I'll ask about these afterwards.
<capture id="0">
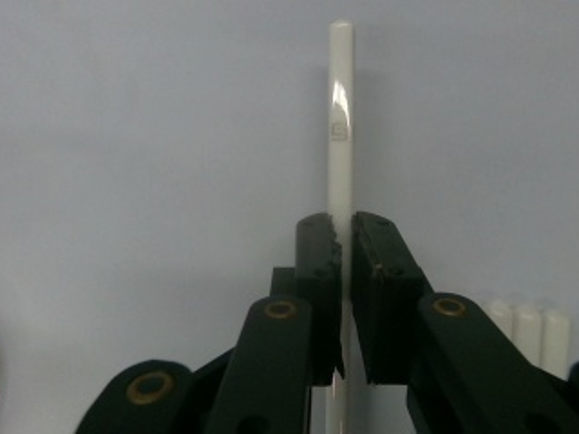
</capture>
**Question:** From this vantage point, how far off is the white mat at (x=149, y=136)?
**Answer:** The white mat at (x=149, y=136) sits about 0.132 meters away.

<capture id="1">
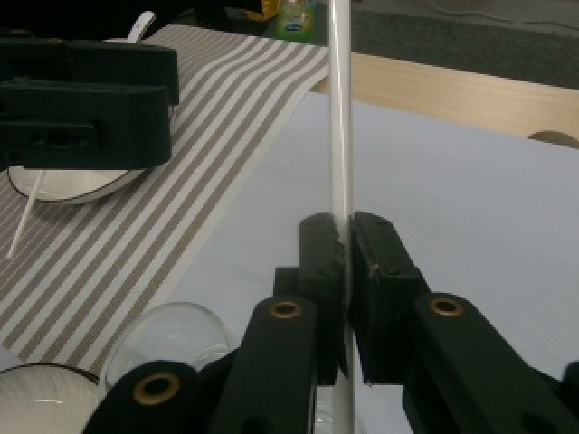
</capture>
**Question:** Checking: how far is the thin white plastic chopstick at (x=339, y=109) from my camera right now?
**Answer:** I'd estimate 0.088 meters.

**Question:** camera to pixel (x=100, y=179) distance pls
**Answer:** 0.406 meters or so.

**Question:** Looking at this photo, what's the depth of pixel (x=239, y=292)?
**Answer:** The camera is 0.311 meters from pixel (x=239, y=292).

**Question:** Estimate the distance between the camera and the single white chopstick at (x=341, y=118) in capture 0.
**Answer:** It's roughly 0.094 meters from the lens.

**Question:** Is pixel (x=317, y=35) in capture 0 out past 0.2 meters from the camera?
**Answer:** No.

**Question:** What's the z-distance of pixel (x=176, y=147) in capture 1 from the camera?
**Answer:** The camera is 0.417 meters from pixel (x=176, y=147) in capture 1.

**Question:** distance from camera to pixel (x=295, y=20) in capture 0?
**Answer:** Its depth is about 0.131 meters.

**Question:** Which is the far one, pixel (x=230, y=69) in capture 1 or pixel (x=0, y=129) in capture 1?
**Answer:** Looks like pixel (x=230, y=69) in capture 1.

